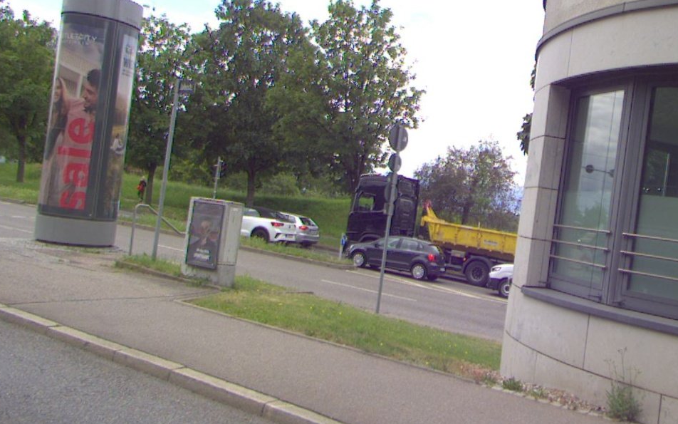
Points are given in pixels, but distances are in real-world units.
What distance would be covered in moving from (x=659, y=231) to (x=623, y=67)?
137 centimetres

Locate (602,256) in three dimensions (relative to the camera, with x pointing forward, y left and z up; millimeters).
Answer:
(6031, -2364, -385)

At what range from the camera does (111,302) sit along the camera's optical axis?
8362mm

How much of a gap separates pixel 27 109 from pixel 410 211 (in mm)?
27033

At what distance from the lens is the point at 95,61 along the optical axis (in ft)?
48.0

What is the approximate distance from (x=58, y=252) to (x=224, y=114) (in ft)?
93.1

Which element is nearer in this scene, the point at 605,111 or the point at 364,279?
the point at 605,111

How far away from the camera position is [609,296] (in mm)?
5769

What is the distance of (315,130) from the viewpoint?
34.6 m

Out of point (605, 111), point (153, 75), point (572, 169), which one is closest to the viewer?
point (572, 169)

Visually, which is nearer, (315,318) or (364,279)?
(315,318)

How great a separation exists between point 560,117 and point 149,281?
20.5ft

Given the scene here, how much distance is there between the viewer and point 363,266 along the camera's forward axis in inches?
1055

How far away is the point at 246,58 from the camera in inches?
1621

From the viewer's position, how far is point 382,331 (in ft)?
31.5

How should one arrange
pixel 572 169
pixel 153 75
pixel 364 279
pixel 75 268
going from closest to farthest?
1. pixel 572 169
2. pixel 75 268
3. pixel 364 279
4. pixel 153 75

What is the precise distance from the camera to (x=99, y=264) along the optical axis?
40.4 feet

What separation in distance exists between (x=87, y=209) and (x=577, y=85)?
10899mm

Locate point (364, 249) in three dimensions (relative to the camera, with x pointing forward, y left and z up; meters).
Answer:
(26.69, -1.06, -1.36)

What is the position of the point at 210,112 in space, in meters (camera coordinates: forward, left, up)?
(43.03, 7.27, 5.60)

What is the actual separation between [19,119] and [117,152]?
34.1 m

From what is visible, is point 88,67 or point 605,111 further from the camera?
point 88,67

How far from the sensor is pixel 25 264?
11.1 m
